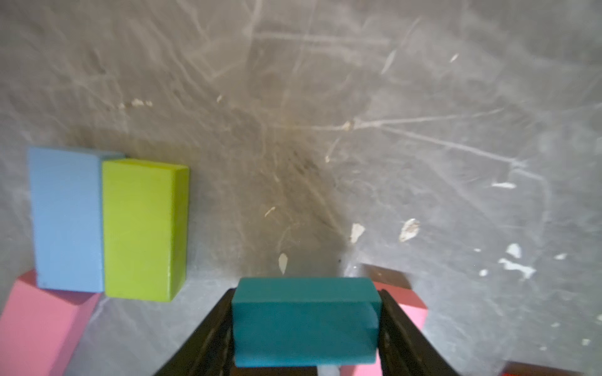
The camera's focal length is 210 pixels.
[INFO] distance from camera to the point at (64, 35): 9.3cm
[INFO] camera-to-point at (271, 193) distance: 11.0cm
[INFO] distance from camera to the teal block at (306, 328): 8.2cm
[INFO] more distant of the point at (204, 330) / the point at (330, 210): The point at (330, 210)
